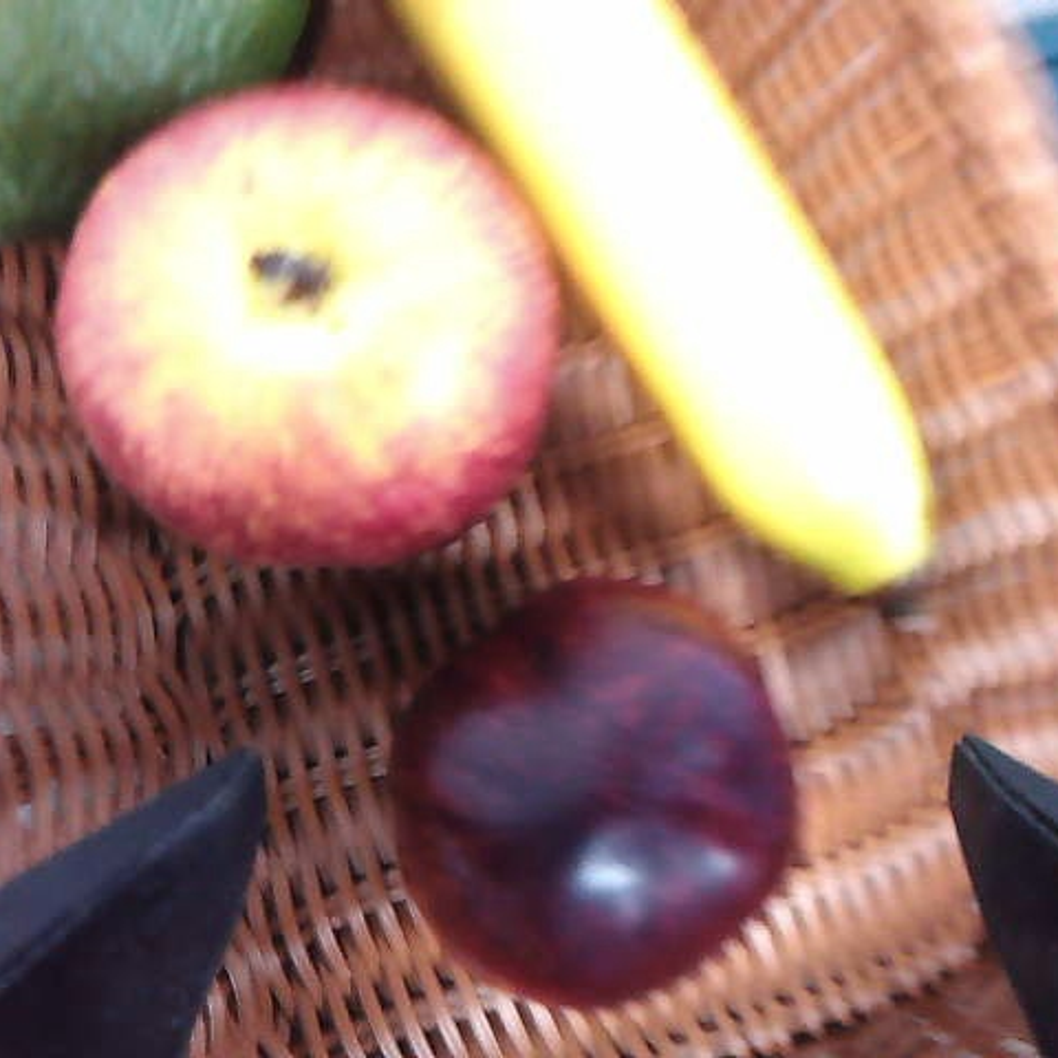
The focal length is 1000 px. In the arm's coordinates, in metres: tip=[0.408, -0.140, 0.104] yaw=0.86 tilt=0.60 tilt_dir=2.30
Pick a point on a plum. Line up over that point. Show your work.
Plum: pixel (598, 785)
Where the gripper would land: (616, 771)
Gap right in the picture ≈ -0.002 m
Gap up in the picture ≈ -0.002 m
Picture right, in the arm's axes = (cos(yaw), sin(yaw)) = (cos(0.86), sin(0.86)) = (0.652, 0.758)
Picture up, in the arm's axes = (-sin(yaw), cos(yaw)) = (-0.758, 0.652)
Move = gap right × picture right + gap up × picture up = -0.002 × (0.652, 0.758) + (-0.002) × (-0.758, 0.652) = (0.000, -0.003) m
New position = tip + move = (0.408, -0.140) + (0.000, -0.003) = (0.408, -0.143) m
Distance to move = √(0.000² + (-0.003)²) = 0.003 m
Lined up to begin with (within 0.02 m)? 0.003 < 0.02, so yes
